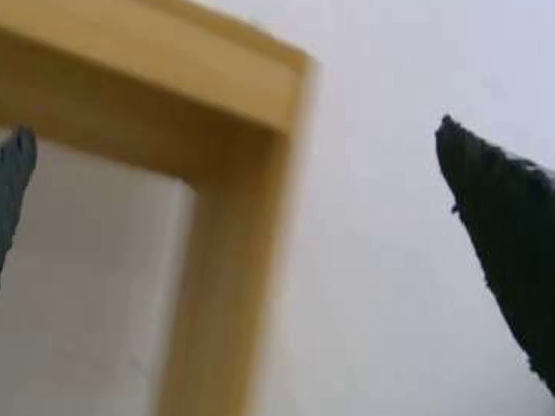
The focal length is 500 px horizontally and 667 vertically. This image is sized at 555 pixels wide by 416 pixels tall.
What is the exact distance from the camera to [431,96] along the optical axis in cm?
158.0

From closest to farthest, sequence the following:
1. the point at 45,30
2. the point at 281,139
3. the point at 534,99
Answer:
the point at 45,30, the point at 281,139, the point at 534,99

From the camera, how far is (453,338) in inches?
68.78

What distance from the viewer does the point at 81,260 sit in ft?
3.737

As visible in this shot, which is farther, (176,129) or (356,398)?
(356,398)

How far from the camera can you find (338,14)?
139.3cm

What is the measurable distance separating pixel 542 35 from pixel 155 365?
1476 millimetres

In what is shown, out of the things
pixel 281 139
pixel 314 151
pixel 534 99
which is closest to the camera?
pixel 281 139

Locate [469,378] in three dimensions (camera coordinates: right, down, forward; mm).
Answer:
(618, 416, 1802)

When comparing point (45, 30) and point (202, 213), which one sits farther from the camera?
point (202, 213)

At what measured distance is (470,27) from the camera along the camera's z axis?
1.615 metres

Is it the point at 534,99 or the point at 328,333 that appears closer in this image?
the point at 328,333

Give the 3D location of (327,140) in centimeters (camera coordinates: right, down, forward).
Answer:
(13.5, -14.3, 142.7)

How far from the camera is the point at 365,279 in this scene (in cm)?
154.6

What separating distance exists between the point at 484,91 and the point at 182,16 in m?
1.255

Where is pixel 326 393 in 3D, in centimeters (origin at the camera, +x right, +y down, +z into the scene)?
(13.4, 39.8, 152.3)

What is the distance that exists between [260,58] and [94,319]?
2.273ft

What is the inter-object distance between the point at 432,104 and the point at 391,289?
434 millimetres

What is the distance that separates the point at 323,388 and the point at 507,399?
30.12 inches

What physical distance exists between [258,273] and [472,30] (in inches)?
44.65

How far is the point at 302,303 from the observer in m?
1.450

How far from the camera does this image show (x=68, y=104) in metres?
0.999

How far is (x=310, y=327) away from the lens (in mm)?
1470
